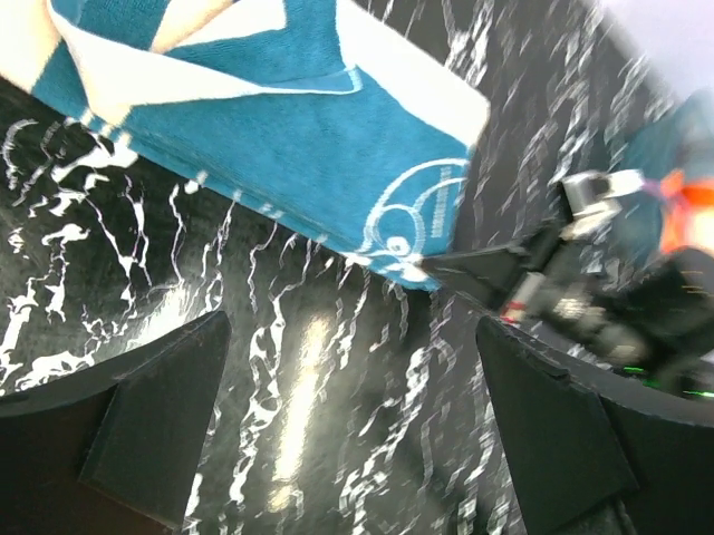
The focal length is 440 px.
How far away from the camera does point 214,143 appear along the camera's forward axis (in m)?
0.293

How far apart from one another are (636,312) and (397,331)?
196 mm

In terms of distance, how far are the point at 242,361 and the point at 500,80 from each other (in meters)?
0.400

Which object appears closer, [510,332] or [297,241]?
[510,332]

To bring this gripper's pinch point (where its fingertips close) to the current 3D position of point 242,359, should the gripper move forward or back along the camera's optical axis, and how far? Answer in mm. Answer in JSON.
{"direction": "forward", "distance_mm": 172}

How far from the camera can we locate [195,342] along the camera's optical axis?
4.67 inches

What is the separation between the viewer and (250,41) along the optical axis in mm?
305

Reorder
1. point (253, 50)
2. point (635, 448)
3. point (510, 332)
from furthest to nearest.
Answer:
1. point (253, 50)
2. point (510, 332)
3. point (635, 448)

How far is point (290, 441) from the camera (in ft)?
1.144

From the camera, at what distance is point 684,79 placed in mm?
686

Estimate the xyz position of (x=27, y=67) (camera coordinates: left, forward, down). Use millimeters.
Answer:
(182, 237, -112)

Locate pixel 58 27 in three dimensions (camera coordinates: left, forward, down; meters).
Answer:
(0.163, 0.233, -0.133)

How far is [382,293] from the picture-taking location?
39.5cm

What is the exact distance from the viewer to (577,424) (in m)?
0.085

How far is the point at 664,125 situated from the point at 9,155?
2.875 feet

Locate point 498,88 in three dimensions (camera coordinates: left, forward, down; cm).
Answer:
(-15.3, 47.6, -20.2)

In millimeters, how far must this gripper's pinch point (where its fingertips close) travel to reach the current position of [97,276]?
196

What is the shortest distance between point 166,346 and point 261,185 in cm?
22.3

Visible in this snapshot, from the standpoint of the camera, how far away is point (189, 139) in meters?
0.283

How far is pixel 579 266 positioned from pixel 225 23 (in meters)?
0.327

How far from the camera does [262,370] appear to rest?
33.1cm

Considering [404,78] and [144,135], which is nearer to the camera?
[144,135]

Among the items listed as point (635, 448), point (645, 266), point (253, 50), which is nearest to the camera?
point (635, 448)

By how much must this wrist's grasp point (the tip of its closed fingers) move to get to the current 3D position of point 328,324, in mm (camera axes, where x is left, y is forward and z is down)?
(23, 214, 25)

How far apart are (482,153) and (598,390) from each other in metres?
0.419

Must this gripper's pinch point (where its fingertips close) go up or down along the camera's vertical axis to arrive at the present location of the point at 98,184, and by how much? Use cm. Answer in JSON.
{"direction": "up", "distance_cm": 7.2}

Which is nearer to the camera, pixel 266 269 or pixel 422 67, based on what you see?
pixel 266 269
